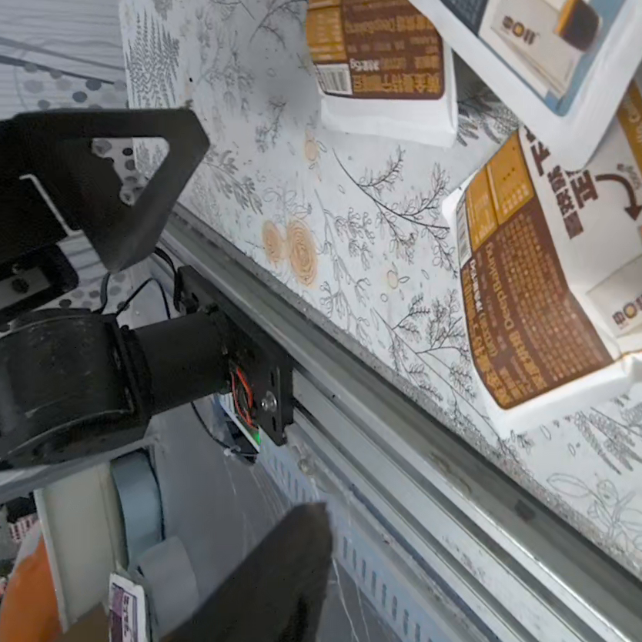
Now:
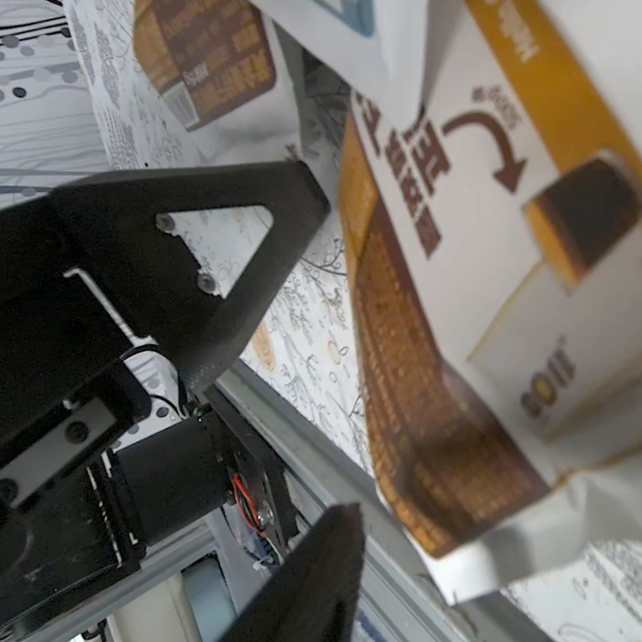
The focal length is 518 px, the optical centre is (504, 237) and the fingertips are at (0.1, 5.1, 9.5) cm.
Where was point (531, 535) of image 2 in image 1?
[591, 388]
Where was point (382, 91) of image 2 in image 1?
[557, 145]
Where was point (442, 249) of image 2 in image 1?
[581, 235]
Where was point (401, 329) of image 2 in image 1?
[535, 271]
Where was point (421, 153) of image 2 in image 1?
[578, 185]
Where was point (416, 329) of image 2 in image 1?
[549, 272]
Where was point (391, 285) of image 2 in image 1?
[532, 246]
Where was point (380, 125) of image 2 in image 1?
[547, 160]
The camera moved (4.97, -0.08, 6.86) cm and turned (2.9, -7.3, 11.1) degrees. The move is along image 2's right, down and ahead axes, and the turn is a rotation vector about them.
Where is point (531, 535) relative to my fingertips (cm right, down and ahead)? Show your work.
Match in image 1: (591, 388)
Lens distortion: small
Corrected for the turn = (591, 388) rotated by (-2.9, 7.3, -11.1) degrees = (694, 395)
Disparity in x = 694 - 531 = 163 px
Pixels from centre = 694 - 504 = 190 px
Depth = (focal length · move right - pixels from centre · move ahead) / disparity = (518 · 4.97 - 190 · 6.86) / 163 = (2574.46 - 1303.4) / 163 = 1271.06 / 163 = 7.8 cm
Right of the camera ≈ 0.4 cm
Down from the camera ≈ 4.2 cm
Offset = (right, down, depth) - fingertips = (0.4, 4.2, 7.8) - (0.1, 5.1, 9.5) = (0.3, -0.9, -1.7) cm
Is that point where the fingertips would close? maybe
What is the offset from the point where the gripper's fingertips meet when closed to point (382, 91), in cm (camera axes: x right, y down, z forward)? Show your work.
Match in image 1: (557, 145)
Lens distortion: small
Corrected for the turn = (557, 145) rotated by (-2.9, 7.3, -11.1) degrees = (607, 155)
Disparity in x = 607 - 382 = 225 px
Pixels from centre = 607 - 504 = 103 px
Depth = (focal length · move right - pixels from centre · move ahead) / disparity = (518 · 4.97 - 103 · 6.86) / 225 = (2574.46 - 706.58) / 225 = 1867.88 / 225 = 8.3 cm
Right of the camera = (x - centre x) · depth / focal length = (382 - 504) · 8.3 / 518 = -2.0 cm
Down from the camera = (y - centre y) · depth / focal length = (91 - 237) · 8.3 / 518 = -2.3 cm
Offset = (right, down, depth) - fingertips = (-2.0, -2.3, 8.3) - (0.1, 5.1, 9.5) = (-2.1, -7.4, -1.2) cm
Is that point where the fingertips would close? no
